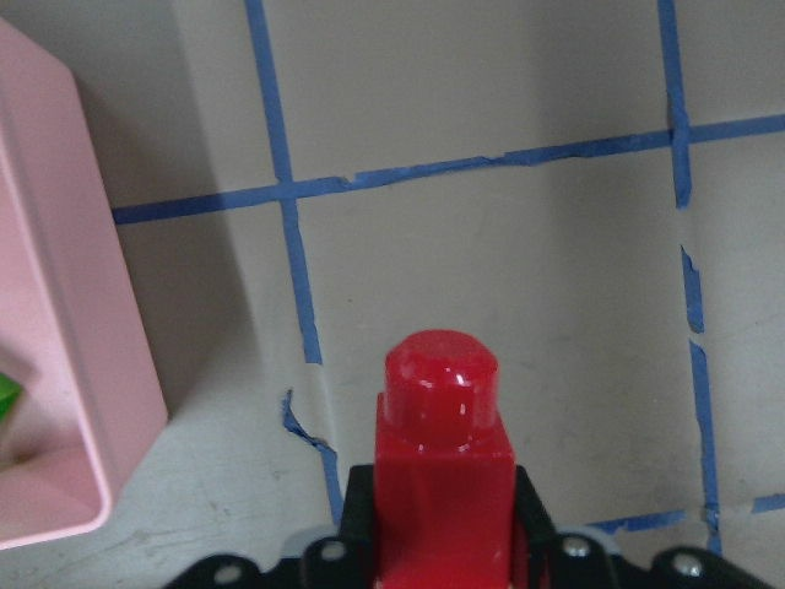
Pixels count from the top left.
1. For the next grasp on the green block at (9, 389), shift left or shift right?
left
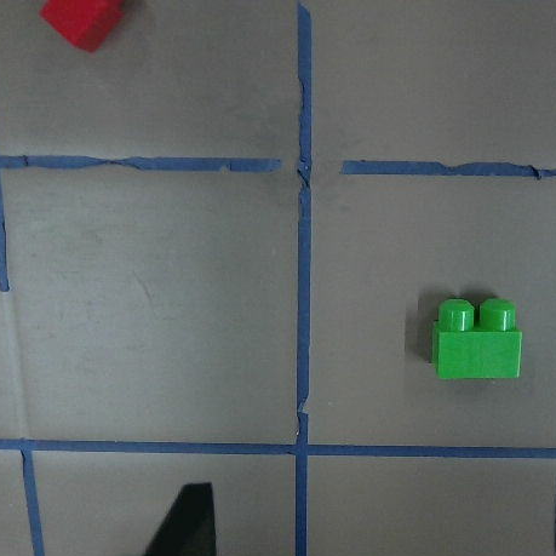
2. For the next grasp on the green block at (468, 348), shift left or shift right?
right
